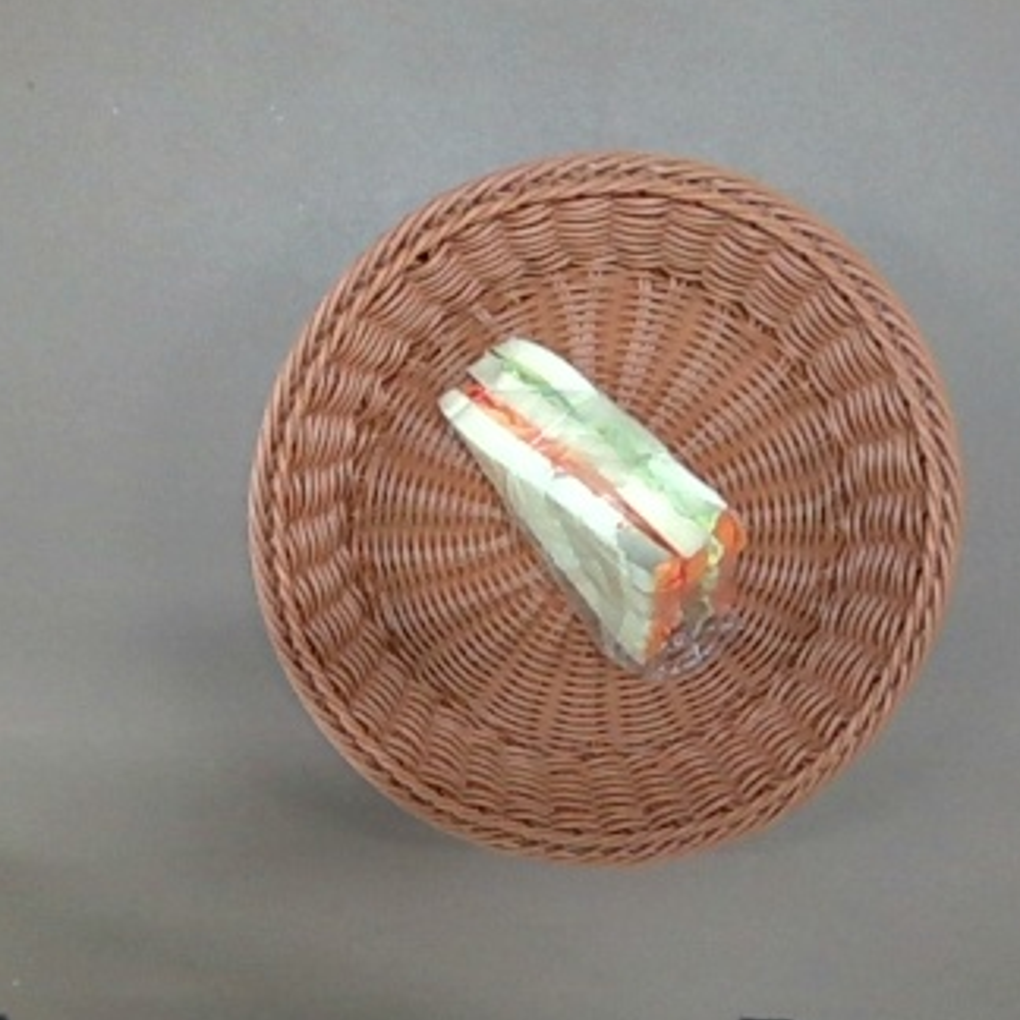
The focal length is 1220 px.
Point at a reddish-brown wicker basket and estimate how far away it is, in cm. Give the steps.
Location: (706, 300)
Edge pixels: (606, 155), (606, 861)
Size in the image = 861 - 155 = 706 px
Physical size ≈ 29.1 cm
Distance from the camera = focal length × physical size / size in the image = 1220 × 29.1 / 706 = 50.3 cm
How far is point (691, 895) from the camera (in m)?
0.593
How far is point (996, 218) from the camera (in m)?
0.520
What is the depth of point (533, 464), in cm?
47.6
